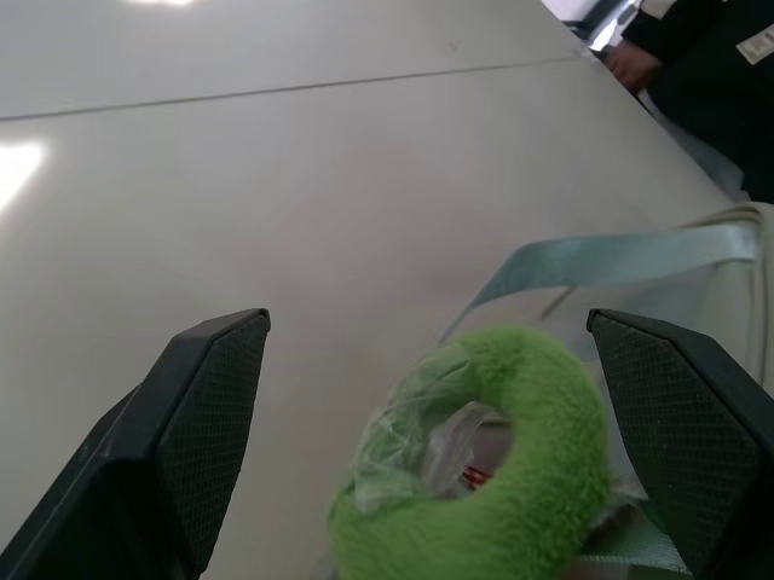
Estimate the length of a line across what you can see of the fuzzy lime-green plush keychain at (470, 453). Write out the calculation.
Physical size ≈ 5.8 cm
Edge pixels: (358, 453), (605, 453)
Size in pixels = 605 - 358 = 247 px
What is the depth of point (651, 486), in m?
0.078
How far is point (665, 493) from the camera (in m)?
0.075
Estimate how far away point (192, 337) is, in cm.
7.8
